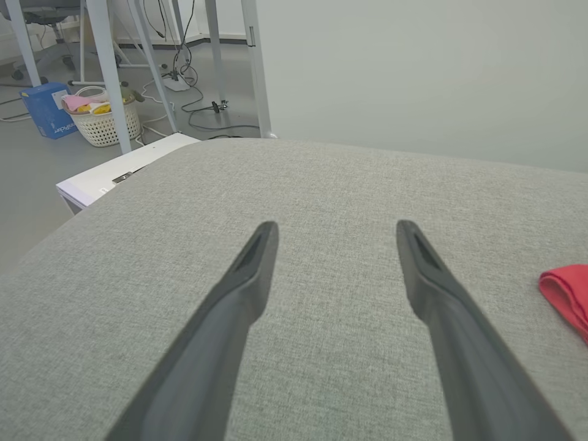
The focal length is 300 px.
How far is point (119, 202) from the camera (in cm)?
29.7
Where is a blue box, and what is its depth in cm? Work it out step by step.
Location: (40, 97)
Edge pixels: (42, 84), (57, 138)
Size in the image = √((57 − 42)² + (138 − 84)²) = 56 px
True size ≈ 21.7 cm
Distance from the camera = focal length × true size ÷ size in the image = 300 × 21.7 ÷ 56 = 116.2 cm
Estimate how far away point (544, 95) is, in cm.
47.5
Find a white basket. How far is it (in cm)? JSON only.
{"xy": [95, 124], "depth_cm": 111.4}
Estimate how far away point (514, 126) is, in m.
0.517
